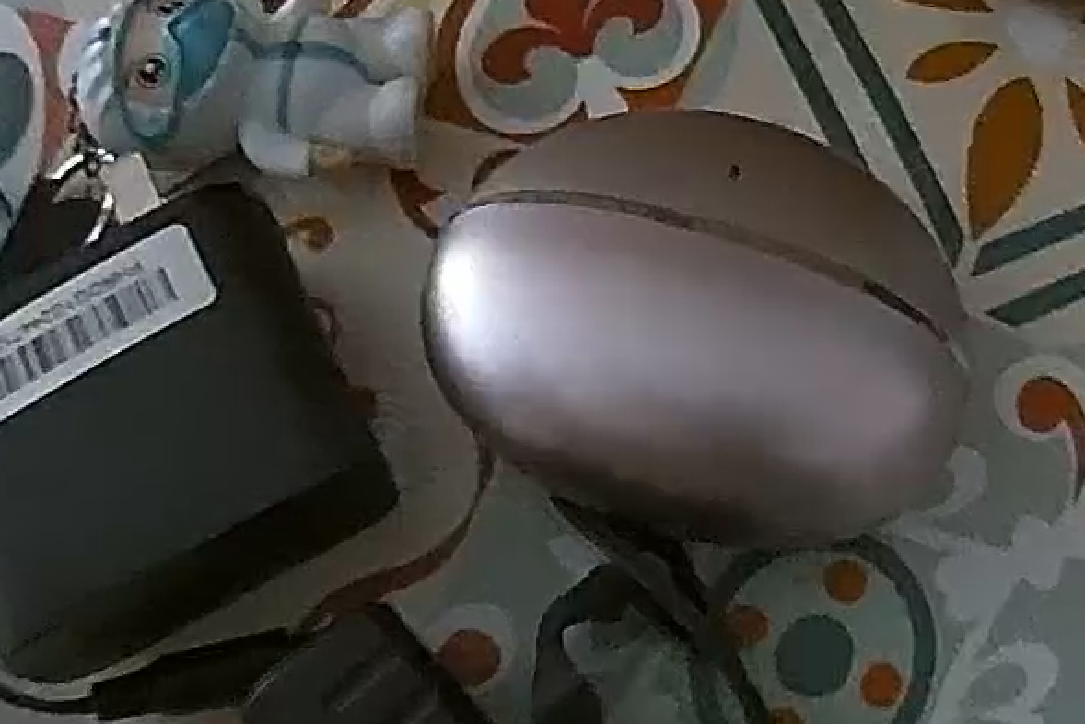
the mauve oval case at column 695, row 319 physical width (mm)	60
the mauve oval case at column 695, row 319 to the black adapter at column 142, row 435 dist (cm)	6
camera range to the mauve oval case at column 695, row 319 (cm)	12
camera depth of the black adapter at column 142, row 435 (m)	0.12
